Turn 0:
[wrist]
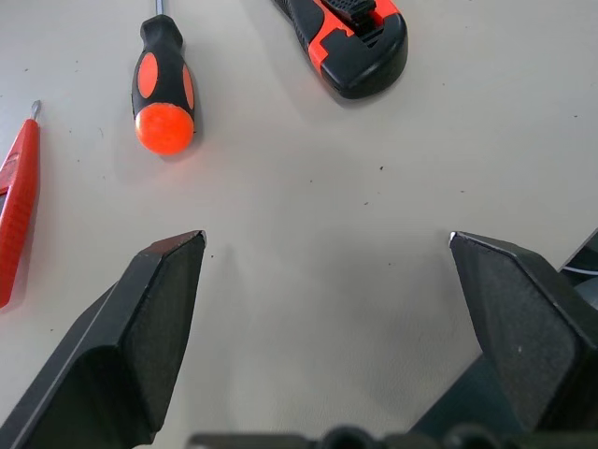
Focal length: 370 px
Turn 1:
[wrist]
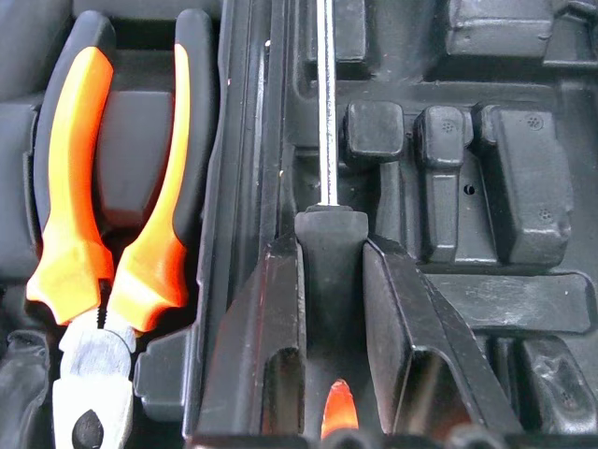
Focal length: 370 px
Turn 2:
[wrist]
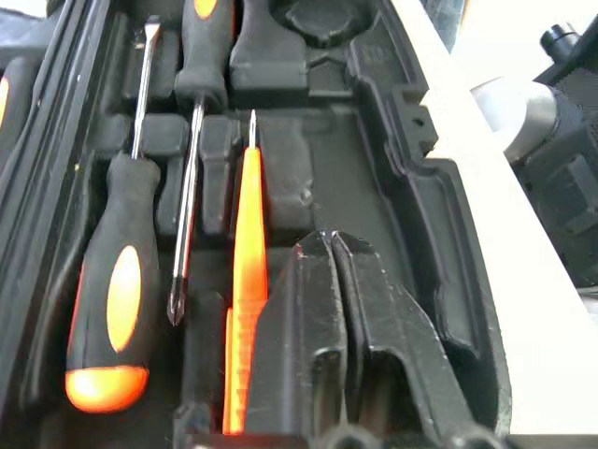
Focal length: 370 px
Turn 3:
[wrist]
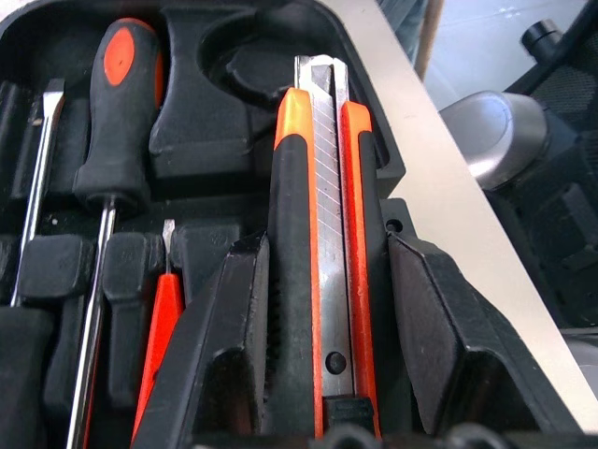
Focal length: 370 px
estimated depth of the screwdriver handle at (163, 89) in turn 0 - 14.3 cm
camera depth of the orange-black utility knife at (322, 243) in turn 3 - 9.6 cm
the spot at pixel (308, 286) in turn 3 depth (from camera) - 8.3 cm
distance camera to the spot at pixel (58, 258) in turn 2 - 11.8 cm
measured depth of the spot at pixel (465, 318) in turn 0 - 10.2 cm
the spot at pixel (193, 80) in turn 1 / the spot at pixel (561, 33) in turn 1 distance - 12.7 cm
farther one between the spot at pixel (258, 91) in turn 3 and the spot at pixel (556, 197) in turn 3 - The spot at pixel (556, 197) in turn 3
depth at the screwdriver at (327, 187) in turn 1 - 10.6 cm
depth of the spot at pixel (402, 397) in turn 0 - 10.0 cm
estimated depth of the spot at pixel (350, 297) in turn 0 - 11.1 cm
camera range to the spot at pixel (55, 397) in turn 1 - 10.1 cm
